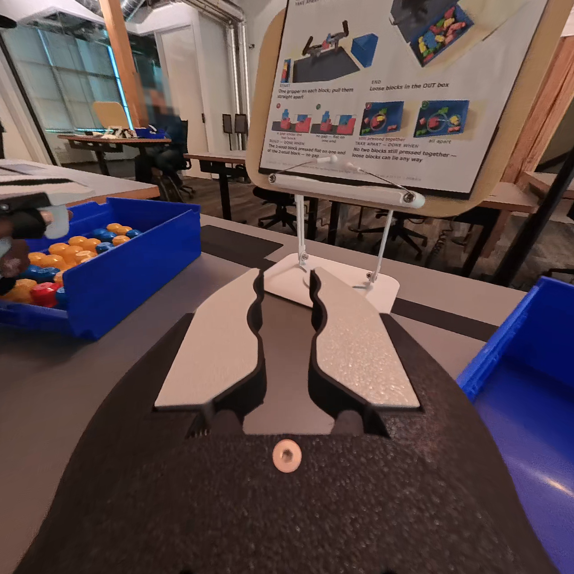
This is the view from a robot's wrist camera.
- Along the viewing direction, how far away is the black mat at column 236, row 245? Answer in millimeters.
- Looks like 564 mm.
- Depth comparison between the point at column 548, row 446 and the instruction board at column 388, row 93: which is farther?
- That's the instruction board at column 388, row 93.
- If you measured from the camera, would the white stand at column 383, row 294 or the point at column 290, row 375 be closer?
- The point at column 290, row 375 is closer.
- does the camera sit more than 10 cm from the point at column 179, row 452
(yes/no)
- No.
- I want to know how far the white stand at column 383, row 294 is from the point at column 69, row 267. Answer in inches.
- I get 19.8 in.
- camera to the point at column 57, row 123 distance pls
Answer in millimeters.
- Close to 4877 mm.
